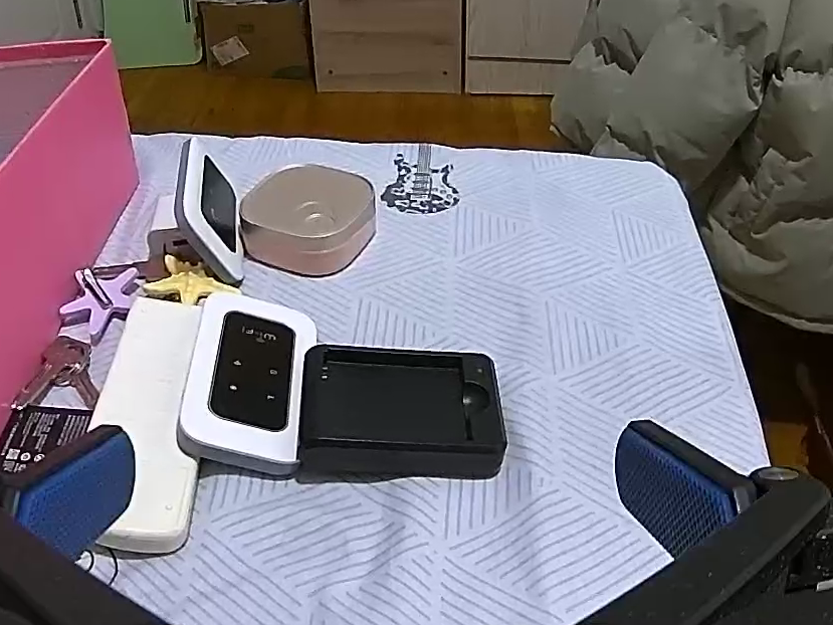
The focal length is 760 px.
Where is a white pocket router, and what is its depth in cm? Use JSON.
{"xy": [248, 385], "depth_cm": 33.3}
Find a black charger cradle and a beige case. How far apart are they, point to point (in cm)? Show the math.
Black charger cradle: at (404, 410), depth ≈ 32.5 cm
Beige case: at (308, 219), depth ≈ 42.8 cm
Difference across the image ≈ 10.3 cm
Depth difference = 42.8 - 32.5 = 10.3 cm
Straight-line distance = sqrt(difference across the image^2 + depth difference^2) = sqrt(10.3^2 + 10.3^2) = 14.6 cm
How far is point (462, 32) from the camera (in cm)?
208.8
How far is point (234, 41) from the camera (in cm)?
228.9
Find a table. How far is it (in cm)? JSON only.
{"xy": [545, 289], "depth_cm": 41.4}
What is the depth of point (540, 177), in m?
0.505
